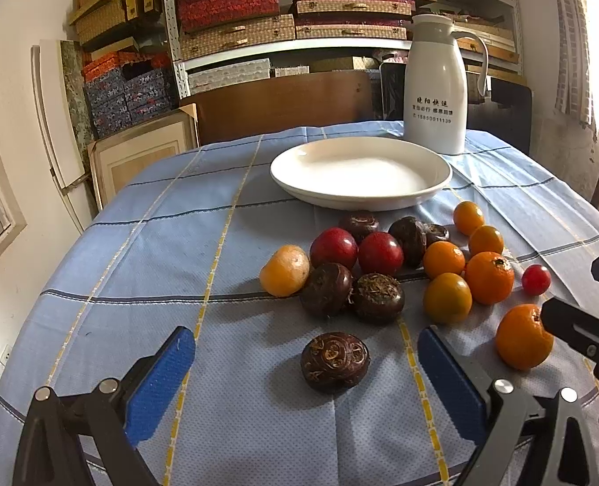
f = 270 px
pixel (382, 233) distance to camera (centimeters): 22
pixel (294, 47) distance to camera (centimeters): 101
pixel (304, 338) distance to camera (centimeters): 19
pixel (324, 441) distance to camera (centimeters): 12
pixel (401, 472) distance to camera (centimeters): 10
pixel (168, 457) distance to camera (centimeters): 11
